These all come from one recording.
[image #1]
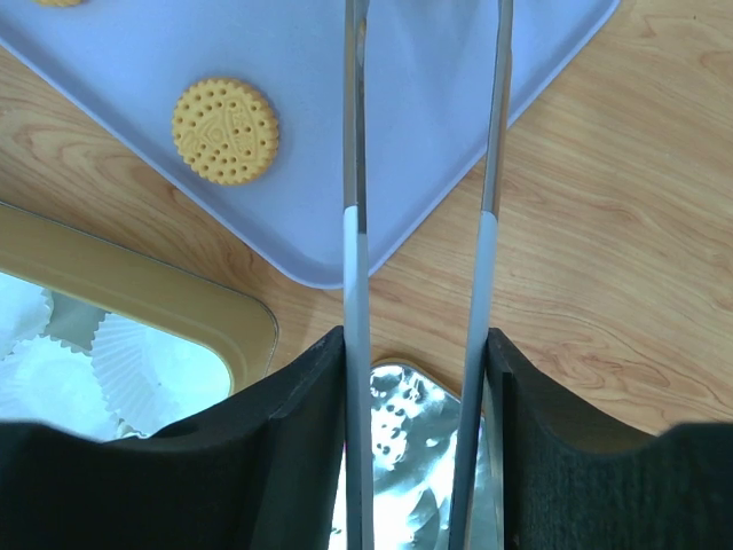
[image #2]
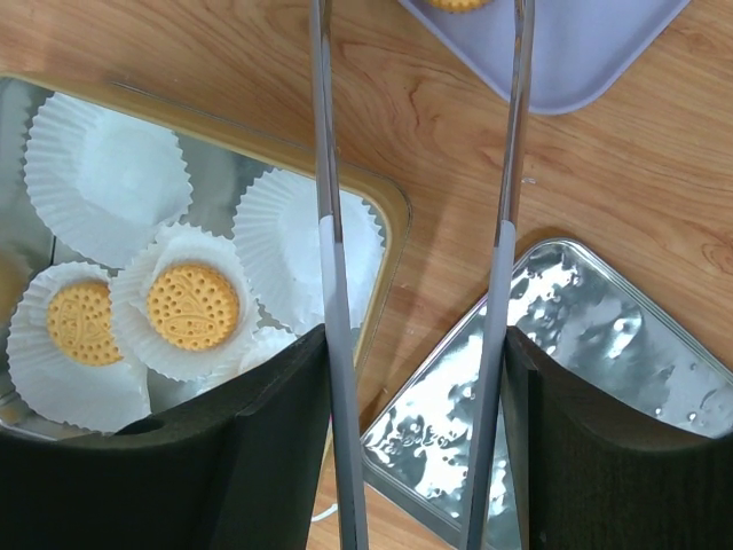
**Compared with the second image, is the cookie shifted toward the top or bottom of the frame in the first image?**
Top.

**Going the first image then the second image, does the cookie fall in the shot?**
Yes.

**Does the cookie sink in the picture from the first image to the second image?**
Yes.

